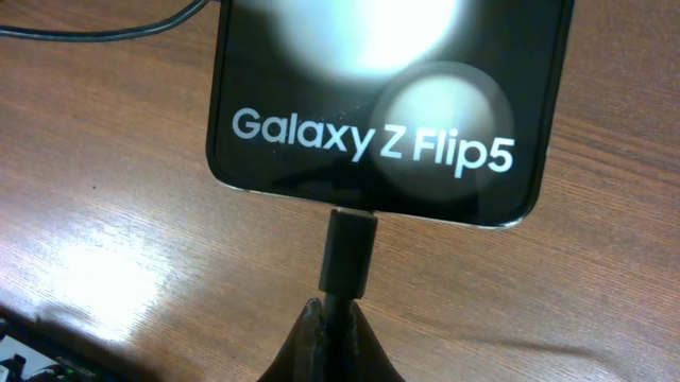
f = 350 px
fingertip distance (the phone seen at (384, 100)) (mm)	60
